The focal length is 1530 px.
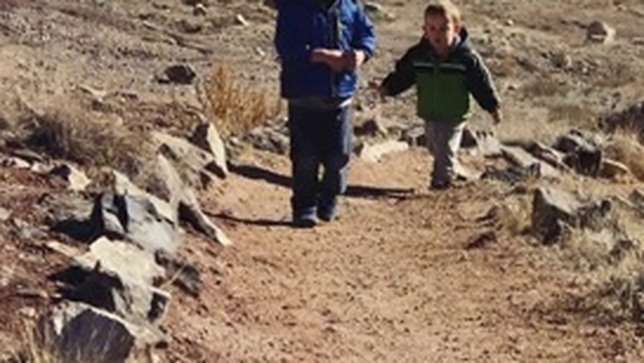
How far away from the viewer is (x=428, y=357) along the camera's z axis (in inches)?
295

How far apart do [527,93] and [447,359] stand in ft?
51.0

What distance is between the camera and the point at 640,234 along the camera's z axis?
1002 cm

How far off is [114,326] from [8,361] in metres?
0.42

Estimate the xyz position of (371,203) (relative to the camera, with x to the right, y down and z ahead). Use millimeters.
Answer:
(356, 161, 11041)

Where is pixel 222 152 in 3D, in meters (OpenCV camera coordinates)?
(-0.72, -0.22, 11.33)

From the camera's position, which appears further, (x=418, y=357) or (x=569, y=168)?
(x=569, y=168)

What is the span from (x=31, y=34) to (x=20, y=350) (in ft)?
49.7

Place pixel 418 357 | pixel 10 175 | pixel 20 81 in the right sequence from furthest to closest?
pixel 20 81 → pixel 10 175 → pixel 418 357

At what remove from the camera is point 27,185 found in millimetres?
9013

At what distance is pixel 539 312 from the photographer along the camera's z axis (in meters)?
8.24

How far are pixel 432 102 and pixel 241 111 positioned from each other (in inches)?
99.0

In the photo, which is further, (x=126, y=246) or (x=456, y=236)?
(x=456, y=236)

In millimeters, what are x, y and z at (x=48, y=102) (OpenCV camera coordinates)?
(-1891, -553, 10836)

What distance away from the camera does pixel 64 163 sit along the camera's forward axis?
9.63m

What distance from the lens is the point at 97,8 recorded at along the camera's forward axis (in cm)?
2341

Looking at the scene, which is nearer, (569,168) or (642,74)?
(569,168)

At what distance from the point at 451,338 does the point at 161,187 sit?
212 centimetres

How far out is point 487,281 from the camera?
8884 mm

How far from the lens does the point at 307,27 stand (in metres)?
9.79

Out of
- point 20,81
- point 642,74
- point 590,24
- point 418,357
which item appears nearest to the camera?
point 418,357

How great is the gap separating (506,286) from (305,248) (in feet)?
4.41

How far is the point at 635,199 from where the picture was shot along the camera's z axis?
11.9 meters
